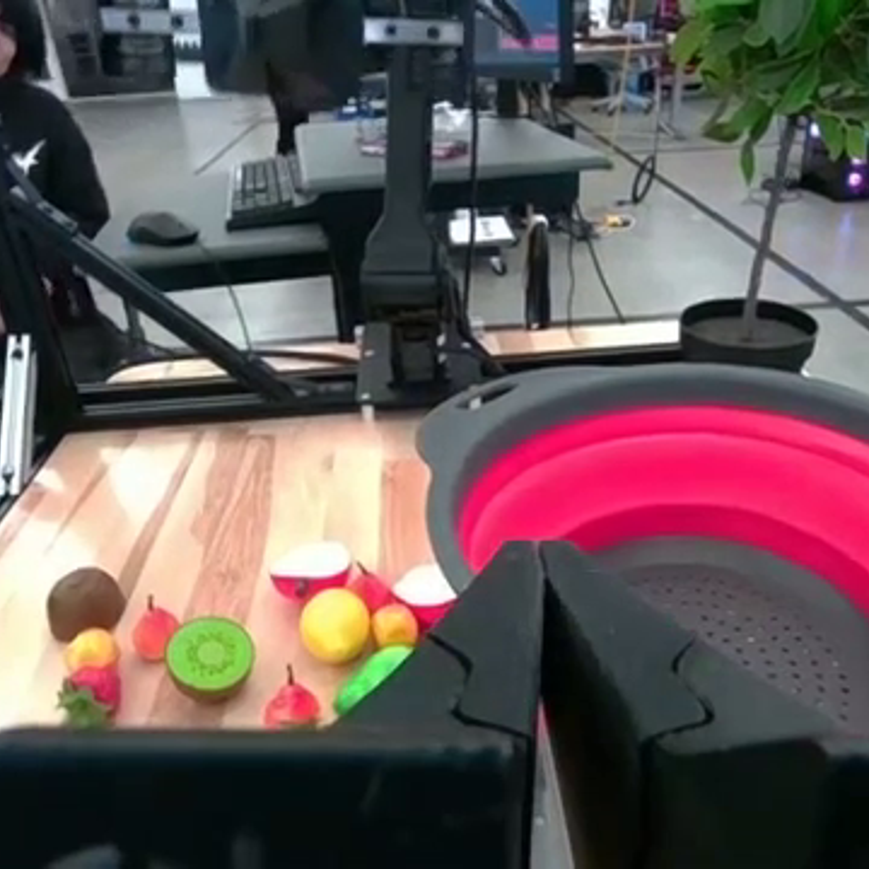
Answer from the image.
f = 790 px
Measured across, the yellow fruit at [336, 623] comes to 4.2cm.
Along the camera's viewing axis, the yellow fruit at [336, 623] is 48.0cm out.
